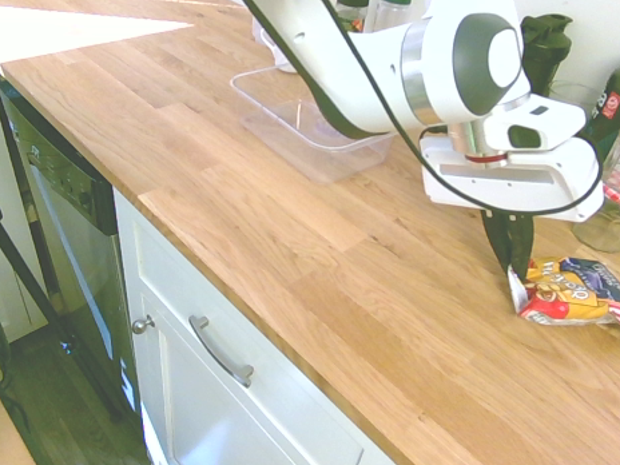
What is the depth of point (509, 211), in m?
0.563
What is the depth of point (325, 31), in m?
0.452
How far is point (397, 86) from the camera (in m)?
0.444
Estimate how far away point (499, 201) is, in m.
0.559
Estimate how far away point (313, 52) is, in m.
0.447
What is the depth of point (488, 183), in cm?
56.1
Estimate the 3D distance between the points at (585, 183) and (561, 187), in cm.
2.1
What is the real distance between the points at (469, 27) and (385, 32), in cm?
8.1
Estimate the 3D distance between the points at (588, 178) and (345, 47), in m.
0.255
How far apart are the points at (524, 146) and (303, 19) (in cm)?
24.0
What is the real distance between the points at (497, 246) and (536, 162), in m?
0.134
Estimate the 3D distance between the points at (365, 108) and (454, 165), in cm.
17.3
